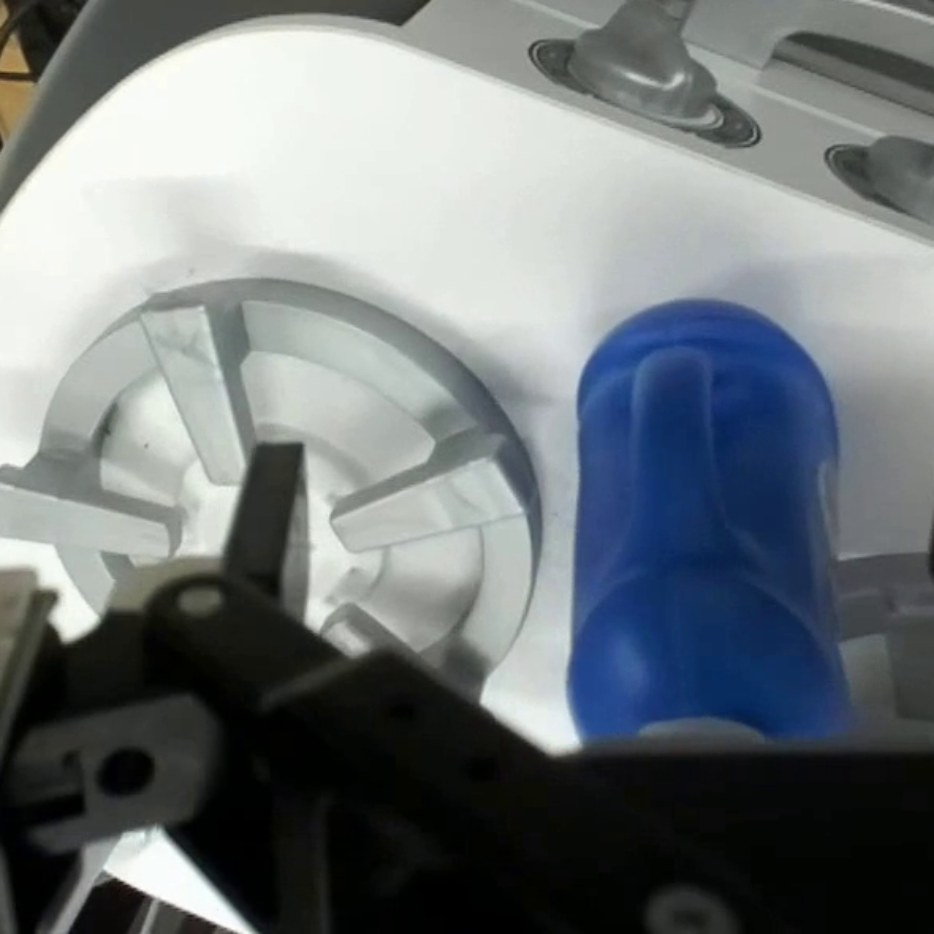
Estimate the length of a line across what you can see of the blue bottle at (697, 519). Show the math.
Actual size ≈ 4.3 cm
Opposite edges: (578, 520), (832, 518)
Apparent size = sqrt((832 - 578)^2 + (520 - 518)^2) = 254 px
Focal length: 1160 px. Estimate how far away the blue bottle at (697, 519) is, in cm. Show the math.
Depth = focal length * actual size / apparent size = 1160 * 4.3 / 254 = 19.6 cm
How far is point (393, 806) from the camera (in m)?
0.082
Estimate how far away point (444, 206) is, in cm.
24.4
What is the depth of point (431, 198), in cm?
24.4
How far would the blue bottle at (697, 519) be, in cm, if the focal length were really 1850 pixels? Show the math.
Depth = focal length * actual size / apparent size = 1850 * 4.3 / 254 = 31.3 cm
